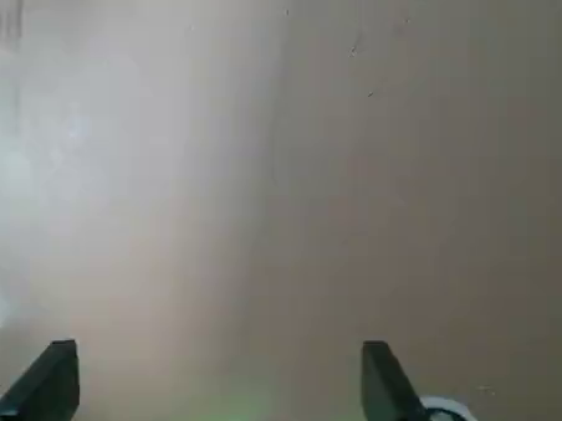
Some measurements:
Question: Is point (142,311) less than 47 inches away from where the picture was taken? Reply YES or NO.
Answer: YES

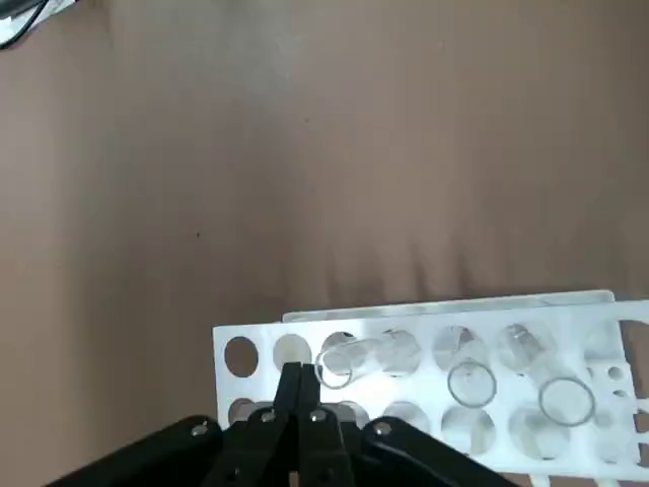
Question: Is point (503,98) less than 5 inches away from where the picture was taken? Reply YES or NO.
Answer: NO

